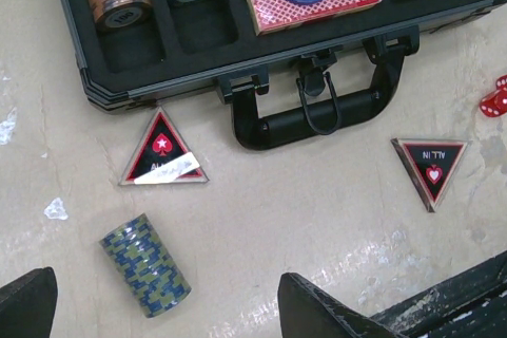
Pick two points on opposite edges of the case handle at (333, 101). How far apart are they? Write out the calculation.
True size ≈ 5.1 cm
Endpoints: (320, 63), (342, 127)
Apparent size = √((342 − 320)² + (127 − 63)²) = 68 px
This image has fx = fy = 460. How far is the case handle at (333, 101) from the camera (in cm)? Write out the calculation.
Distance = focal length × true size / apparent size = 460 × 5.1 / 68 = 34.5 cm
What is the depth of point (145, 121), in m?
0.354
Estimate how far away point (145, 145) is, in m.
0.348
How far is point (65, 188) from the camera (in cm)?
34.6
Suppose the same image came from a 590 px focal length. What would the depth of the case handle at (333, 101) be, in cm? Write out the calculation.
Distance = focal length × true size / apparent size = 590 × 5.1 / 68 = 44.2 cm
